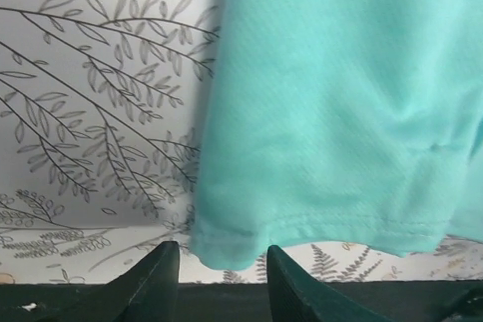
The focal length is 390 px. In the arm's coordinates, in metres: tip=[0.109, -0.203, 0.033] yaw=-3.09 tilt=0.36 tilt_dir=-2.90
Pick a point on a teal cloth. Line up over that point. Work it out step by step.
Teal cloth: pixel (377, 117)
Where the gripper would land: (212, 237)
Gap right in the picture ≈ 0.062 m
Gap up in the picture ≈ 0.043 m
Picture right, in the arm's axes = (cos(yaw), sin(yaw)) = (cos(-3.09), sin(-3.09)) = (-0.999, -0.052)
Picture up, in the arm's axes = (-sin(yaw), cos(yaw)) = (0.052, -0.999)
Move = gap right × picture right + gap up × picture up = 0.062 × (-0.999, -0.052) + 0.043 × (0.052, -0.999) = (-0.060, -0.046) m
Target = tip + move = (0.109, -0.203) + (-0.060, -0.046) = (0.049, -0.249) m
Distance to move = √((-0.060)² + (-0.046)²) = 0.076 m
Already lined up (within 0.02 m)? 0.076 ≥ 0.02, so no
